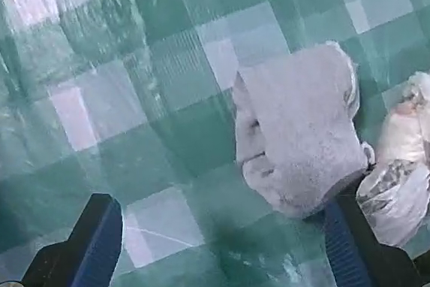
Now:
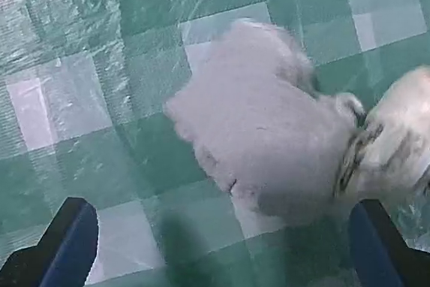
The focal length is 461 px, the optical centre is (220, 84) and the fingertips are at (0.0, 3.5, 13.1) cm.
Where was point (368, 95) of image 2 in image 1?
[368, 72]
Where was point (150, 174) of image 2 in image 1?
[185, 161]
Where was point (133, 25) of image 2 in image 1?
[157, 33]
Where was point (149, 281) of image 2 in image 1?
[192, 259]
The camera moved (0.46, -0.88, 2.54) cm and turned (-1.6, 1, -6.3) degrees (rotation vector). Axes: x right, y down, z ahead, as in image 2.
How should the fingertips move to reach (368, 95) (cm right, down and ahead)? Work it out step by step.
Same point in image 1: (368, 72)
Lens distortion: small
Without the rotation = (368, 72) rotated by (1.6, -1, 6.3) degrees = (360, 75)
Disparity in y = 75 - 95 = -20 px
Pixels from centre = 75 - 84 = -9 px
Depth = (focal length · move down - pixels from centre · move ahead) / disparity = (461 · (-0.88) - (-9) · 2.54) / (-20) = (-405.68 - (-22.86)) / (-20) = -382.82 / (-20) = 19.1 cm
Right of the camera ≈ 6.4 cm
Down from the camera ≈ 0.5 cm
From the fingertips = (right, down, depth) - fingertips = (6.4, 0.5, 19.1) - (0.0, 3.5, 13.1) = (6.4, -3.0, 6.0) cm
If I closed now, would that point be between the fingertips? no
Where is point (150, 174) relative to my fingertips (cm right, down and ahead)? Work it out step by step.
Same point in image 1: (185, 161)
Lens distortion: small
Without the rotation = (185, 161) rotated by (1.6, -1, 6.3) degrees = (170, 143)
Disparity in y = 143 - 174 = -31 px
Pixels from centre = 143 - 84 = 59 px
Depth = (focal length · move down - pixels from centre · move ahead) / disparity = (461 · (-0.88) - 59 · 2.54) / (-31) = (-405.68 - 149.86) / (-31) = -555.54 / (-31) = 17.9 cm
Right of the camera = (x - centre x) · depth / focal length = (150 - 220) · 17.9 / 461 = -2.7 cm
Down from the camera = (y - centre y) · depth / focal length = (174 - 84) · 17.9 / 461 = 3.5 cm
From the fingertips = (right, down, depth) - fingertips = (-2.7, 3.5, 17.9) - (0.0, 3.5, 13.1) = (-2.7, 0.0, 4.8) cm
If I closed now, would that point be between the fingertips? no
